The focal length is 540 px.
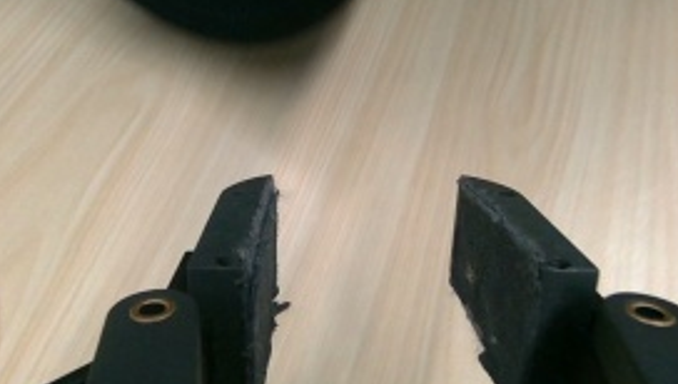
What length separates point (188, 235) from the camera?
0.20 metres

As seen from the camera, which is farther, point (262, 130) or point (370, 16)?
point (370, 16)

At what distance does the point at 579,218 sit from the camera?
20.5 centimetres

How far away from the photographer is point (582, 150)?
22.0 centimetres

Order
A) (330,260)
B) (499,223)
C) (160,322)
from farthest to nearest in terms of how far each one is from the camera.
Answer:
(330,260)
(499,223)
(160,322)

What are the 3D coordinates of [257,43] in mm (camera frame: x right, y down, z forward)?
(-39, -71, 257)

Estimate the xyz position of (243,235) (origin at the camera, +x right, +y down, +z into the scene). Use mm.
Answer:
(-15, 7, 83)

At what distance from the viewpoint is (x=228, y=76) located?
24.6 cm

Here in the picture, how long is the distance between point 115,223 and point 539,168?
0.17 m

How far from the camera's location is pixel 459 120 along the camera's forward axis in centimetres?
23.0

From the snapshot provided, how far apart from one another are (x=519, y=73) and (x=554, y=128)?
0.105 ft

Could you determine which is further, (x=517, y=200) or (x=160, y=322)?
(x=517, y=200)

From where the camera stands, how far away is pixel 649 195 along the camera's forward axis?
0.685 ft

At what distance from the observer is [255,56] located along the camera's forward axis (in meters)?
0.25

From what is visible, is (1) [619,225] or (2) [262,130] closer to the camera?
(1) [619,225]

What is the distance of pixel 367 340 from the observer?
0.600 feet

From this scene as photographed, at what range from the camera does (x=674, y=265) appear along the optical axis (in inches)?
7.64

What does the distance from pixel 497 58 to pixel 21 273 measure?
21.7 centimetres

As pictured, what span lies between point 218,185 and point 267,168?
0.070ft

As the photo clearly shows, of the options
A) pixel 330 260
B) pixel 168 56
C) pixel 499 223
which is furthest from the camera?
pixel 168 56

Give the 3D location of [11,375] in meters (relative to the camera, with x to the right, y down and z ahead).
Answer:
(-0.111, 0.062, 0.179)

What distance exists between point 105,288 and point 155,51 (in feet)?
0.39

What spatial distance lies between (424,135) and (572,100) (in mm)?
66
